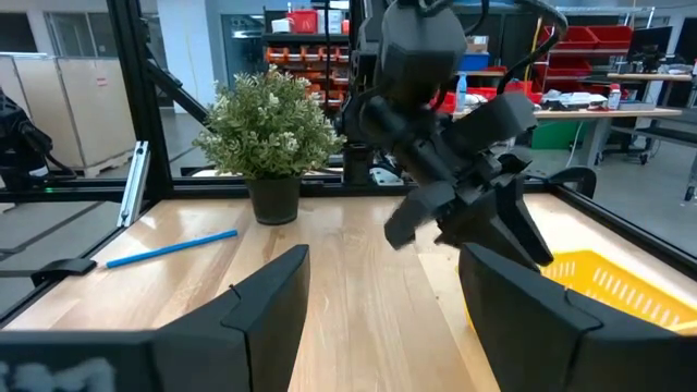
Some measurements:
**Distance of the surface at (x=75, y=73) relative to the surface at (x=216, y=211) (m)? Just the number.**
3.721

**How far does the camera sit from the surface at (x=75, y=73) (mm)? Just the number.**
3229

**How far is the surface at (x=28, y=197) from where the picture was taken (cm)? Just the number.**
61.0

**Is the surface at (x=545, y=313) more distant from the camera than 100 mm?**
no

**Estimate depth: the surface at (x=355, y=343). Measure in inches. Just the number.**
12.2

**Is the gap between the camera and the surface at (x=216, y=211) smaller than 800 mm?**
yes

